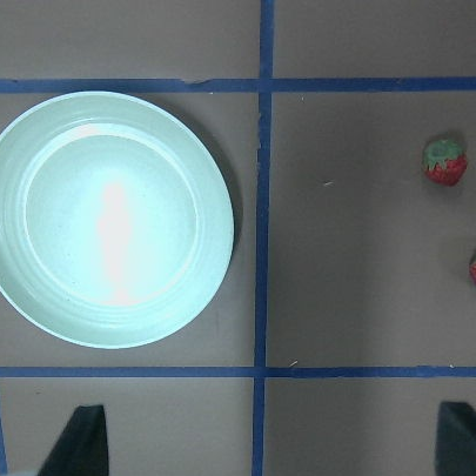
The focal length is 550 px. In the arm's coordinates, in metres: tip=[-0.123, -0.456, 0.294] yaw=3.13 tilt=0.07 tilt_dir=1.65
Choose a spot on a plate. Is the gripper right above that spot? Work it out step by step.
Plate: at (102, 210)
Spot straight below the gripper: (251, 227)
Gap right in the picture ≈ -0.117 m
Gap up in the picture ≈ 0.016 m
Picture right, in the arm's axes = (cos(yaw), sin(yaw)) = (cos(3.13), sin(3.13)) = (-1.000, 0.012)
Picture up, in the arm's axes = (-sin(yaw), cos(yaw)) = (-0.012, -1.000)
Move = gap right · picture right + gap up · picture up = -0.117 · (-1.000, 0.012) + 0.016 · (-0.012, -1.000) = (0.117, -0.017) m
Target = tip + move = (-0.123, -0.456) + (0.117, -0.017) = (-0.006, -0.473) m
Distance to move = √(0.117² + (-0.017)²) = 0.118 m
Lined up (within 0.02 m)? 0.118 ≥ 0.02, so no
